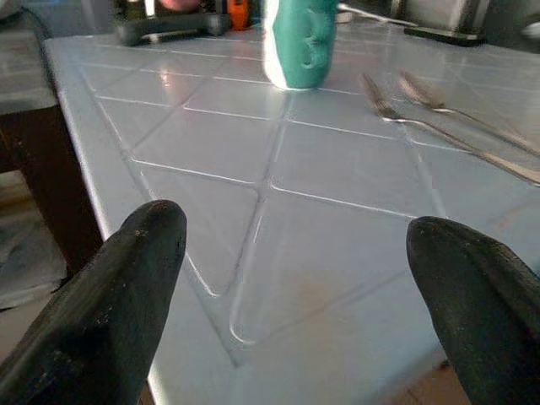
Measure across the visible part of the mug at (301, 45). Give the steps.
True span ~ 7.4 cm
Edges: (262, 45), (332, 45)
Span in pixels = 332 - 262 = 70 px
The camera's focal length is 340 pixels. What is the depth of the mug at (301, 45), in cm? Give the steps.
Depth = focal length * true span / span in pixels = 340 * 7.4 / 70 = 35.9 cm
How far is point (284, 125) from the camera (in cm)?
30.2
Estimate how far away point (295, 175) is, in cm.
23.3
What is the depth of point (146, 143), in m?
0.271
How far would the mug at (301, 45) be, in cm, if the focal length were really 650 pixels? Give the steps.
Depth = focal length * true span / span in pixels = 650 * 7.4 / 70 = 68.7 cm
